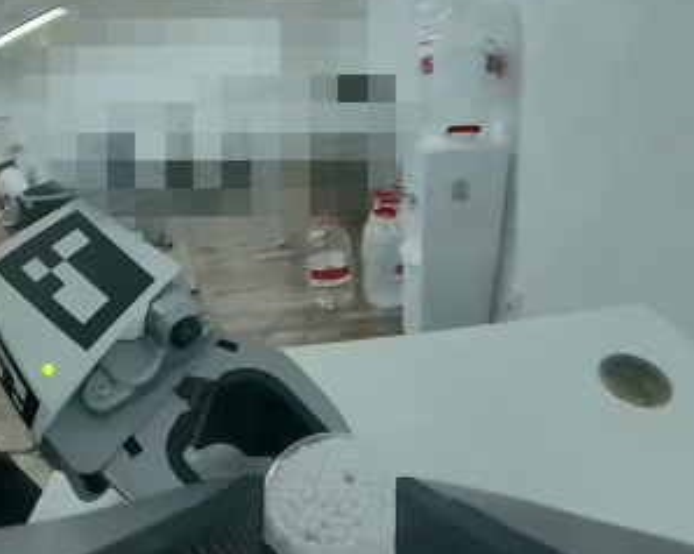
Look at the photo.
The z-distance from the camera to the spot at pixel [369, 236] is 68.7 inches.
Looking at the spot at pixel [136, 243] and the spot at pixel [562, 154], the camera sits closer to the spot at pixel [136, 243].
The 3D distance between the spot at pixel [369, 236] and the spot at pixel [136, 243] comes to 63.7 inches.
